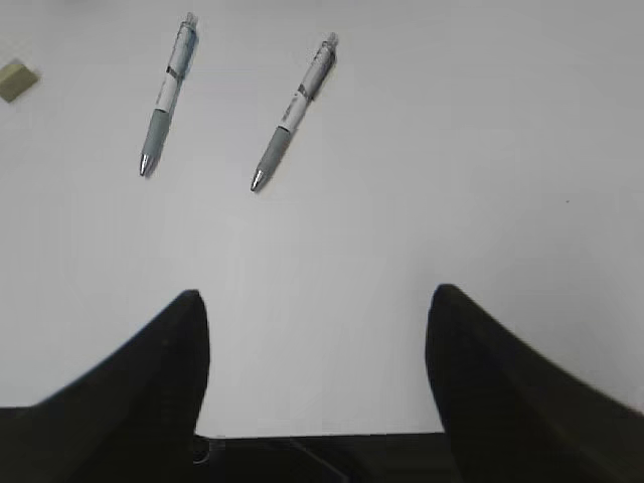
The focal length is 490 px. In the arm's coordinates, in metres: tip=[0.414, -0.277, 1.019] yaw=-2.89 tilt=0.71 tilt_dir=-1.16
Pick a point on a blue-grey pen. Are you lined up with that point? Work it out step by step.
Blue-grey pen: at (323, 62)
Spot straight below the gripper: (358, 350)
Error right in the picture ≈ -0.022 m
Error up in the picture ≈ 0.224 m
Picture right, in the arm's axes = (cos(yaw), sin(yaw)) = (cos(-2.89), sin(-2.89)) = (-0.969, -0.249)
Picture up, in the arm's axes = (-sin(yaw), cos(yaw)) = (0.249, -0.969)
Move = error right × picture right + error up × picture up = -0.022 × (-0.969, -0.249) + 0.224 × (0.249, -0.969) = (0.077, -0.212) m
Goal = tip + move = (0.414, -0.277) + (0.077, -0.212) = (0.491, -0.489) m
Length of the move = √(0.077² + (-0.212)²) = 0.226 m
Lined up (within 0.02 m)? 0.226 ≥ 0.02, so no
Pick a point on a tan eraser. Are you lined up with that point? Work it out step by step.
Tan eraser: at (16, 77)
Spot straight below the gripper: (358, 350)
Error right in the picture ≈ -0.274 m
Error up in the picture ≈ 0.220 m
Picture right, in the arm's axes = (cos(yaw), sin(yaw)) = (cos(-2.89), sin(-2.89)) = (-0.969, -0.249)
Picture up, in the arm's axes = (-sin(yaw), cos(yaw)) = (0.249, -0.969)
Move = error right × picture right + error up × picture up = -0.274 × (-0.969, -0.249) + 0.220 × (0.249, -0.969) = (0.320, -0.145) m
Goal = tip + move = (0.414, -0.277) + (0.320, -0.145) = (0.734, -0.422) m
Length of the move = √(0.320² + (-0.145)²) = 0.351 m
Lined up (within 0.02 m)? 0.351 ≥ 0.02, so no
